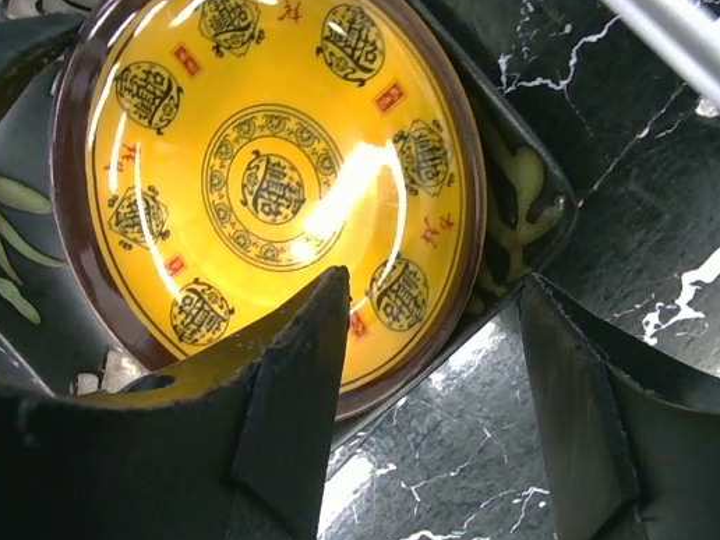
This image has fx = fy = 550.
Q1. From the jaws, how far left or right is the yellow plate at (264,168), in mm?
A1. Roughly 54 millimetres to the left for the yellow plate at (264,168).

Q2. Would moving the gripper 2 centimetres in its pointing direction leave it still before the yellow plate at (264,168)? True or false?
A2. True.

